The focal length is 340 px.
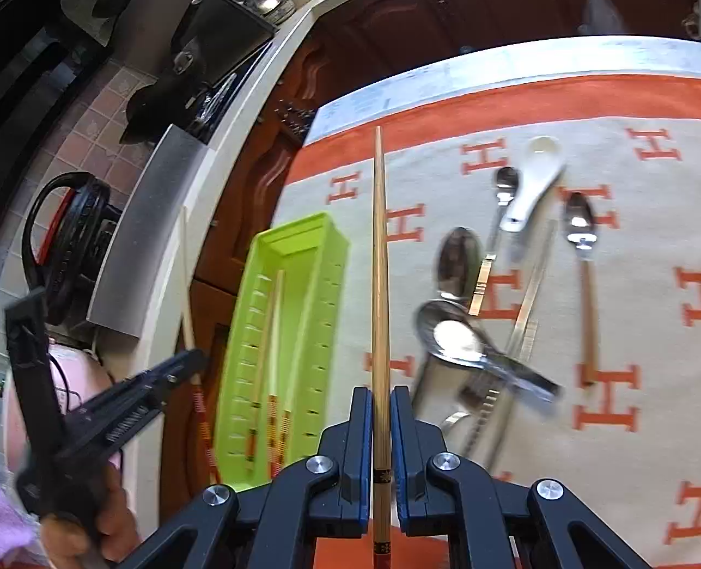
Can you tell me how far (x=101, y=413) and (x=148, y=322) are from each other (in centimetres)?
28.9

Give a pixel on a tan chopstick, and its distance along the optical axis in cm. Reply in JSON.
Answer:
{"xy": [379, 270], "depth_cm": 14.0}

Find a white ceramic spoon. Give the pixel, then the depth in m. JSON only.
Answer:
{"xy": [532, 185], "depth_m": 0.242}

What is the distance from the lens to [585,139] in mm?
234

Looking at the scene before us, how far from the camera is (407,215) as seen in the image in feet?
1.065

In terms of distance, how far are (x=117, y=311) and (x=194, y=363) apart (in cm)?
25.8

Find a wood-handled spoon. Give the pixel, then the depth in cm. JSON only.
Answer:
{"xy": [584, 270], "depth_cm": 20.3}

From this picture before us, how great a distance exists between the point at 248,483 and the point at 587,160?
47.7 centimetres

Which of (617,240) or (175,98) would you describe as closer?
(617,240)

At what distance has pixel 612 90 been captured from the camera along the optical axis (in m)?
0.227

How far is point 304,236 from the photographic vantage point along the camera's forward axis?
1.221 feet

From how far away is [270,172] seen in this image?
61.2cm

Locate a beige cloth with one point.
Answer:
(663, 248)

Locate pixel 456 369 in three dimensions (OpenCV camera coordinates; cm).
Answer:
(8.0, 6.4, 23.7)

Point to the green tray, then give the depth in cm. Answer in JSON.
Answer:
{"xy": [333, 292], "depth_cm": 32.4}

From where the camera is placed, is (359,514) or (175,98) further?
(175,98)

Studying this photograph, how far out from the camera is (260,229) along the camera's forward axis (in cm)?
58.5

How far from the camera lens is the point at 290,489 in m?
0.066

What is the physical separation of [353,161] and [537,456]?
381 millimetres

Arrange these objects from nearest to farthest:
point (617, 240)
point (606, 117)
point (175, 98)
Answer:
1. point (617, 240)
2. point (606, 117)
3. point (175, 98)

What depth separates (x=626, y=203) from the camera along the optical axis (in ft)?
0.639

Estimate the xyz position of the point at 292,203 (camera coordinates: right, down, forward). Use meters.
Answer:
(-0.083, -0.115, 0.460)
